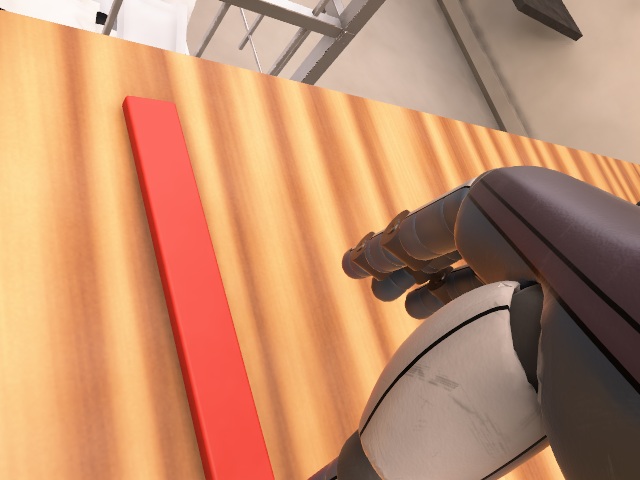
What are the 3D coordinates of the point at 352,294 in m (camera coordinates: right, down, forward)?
(0.021, 0.036, 0.337)

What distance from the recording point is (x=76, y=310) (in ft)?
0.763

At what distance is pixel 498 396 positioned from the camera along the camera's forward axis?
0.071 metres

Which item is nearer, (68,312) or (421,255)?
(421,255)

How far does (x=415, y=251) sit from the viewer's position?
0.142m

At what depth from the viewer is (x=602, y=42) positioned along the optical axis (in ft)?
7.304

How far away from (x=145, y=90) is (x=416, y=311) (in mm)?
224

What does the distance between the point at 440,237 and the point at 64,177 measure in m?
0.206

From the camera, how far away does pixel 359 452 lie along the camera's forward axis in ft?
0.294

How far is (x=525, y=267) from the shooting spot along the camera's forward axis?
0.080 m

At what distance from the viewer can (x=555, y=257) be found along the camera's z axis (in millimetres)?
74

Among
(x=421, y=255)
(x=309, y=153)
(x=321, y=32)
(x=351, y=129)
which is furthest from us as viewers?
(x=321, y=32)

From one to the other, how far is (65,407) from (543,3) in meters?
2.361

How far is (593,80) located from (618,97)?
140 mm

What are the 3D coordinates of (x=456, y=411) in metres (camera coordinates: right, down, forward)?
(0.020, 0.025, 0.074)

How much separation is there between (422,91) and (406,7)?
0.611m

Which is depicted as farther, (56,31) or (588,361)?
(56,31)

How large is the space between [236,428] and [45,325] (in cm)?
9.6

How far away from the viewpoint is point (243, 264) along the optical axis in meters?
0.298

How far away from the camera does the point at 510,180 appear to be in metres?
0.101

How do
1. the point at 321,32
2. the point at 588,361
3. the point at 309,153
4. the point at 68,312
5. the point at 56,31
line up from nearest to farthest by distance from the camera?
the point at 588,361, the point at 68,312, the point at 56,31, the point at 309,153, the point at 321,32

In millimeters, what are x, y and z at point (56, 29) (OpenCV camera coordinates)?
(-152, -121, 297)

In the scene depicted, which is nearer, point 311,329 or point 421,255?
point 421,255
